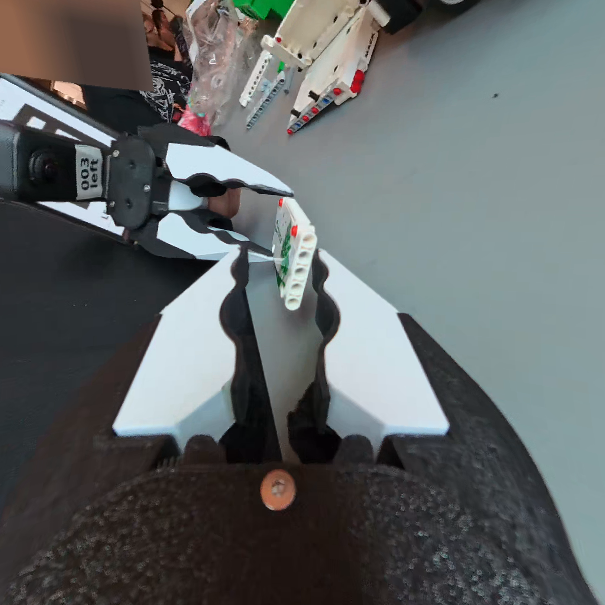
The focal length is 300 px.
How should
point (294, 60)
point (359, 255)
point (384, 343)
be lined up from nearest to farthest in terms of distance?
point (384, 343) → point (359, 255) → point (294, 60)

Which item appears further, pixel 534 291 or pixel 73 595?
pixel 534 291

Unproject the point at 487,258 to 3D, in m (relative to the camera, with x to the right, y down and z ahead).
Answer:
(0.068, -0.017, 0.115)

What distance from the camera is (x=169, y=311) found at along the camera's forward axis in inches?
3.64

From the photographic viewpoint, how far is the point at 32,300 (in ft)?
0.72

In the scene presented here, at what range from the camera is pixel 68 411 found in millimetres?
64

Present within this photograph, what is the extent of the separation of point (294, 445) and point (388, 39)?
270mm

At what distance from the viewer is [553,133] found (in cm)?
10.9

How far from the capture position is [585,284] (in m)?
0.09

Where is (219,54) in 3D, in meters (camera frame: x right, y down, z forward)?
(-0.151, -0.449, 0.499)

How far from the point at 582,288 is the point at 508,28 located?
0.410 feet

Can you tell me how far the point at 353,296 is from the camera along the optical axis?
0.10 metres

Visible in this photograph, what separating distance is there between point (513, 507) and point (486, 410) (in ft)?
0.06

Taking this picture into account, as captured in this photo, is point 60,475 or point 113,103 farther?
point 113,103

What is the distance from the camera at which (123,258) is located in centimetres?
29.3

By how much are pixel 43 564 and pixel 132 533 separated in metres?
0.01

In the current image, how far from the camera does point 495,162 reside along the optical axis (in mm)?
122

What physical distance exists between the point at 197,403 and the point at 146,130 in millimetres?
231

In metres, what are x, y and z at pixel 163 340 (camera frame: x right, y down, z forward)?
(-0.039, 0.010, 0.082)

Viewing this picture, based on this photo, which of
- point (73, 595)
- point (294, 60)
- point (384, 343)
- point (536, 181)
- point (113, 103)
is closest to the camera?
point (73, 595)

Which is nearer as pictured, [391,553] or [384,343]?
[391,553]

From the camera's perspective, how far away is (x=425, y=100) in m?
0.16
